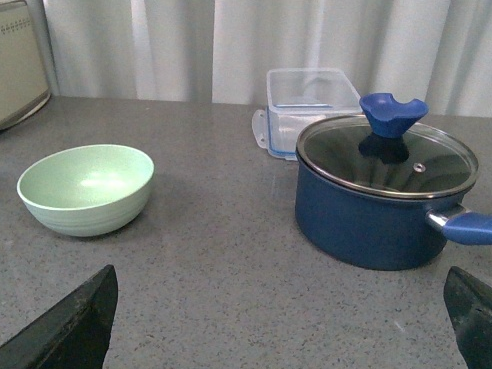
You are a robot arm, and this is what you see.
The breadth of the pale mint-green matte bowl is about 12 cm.
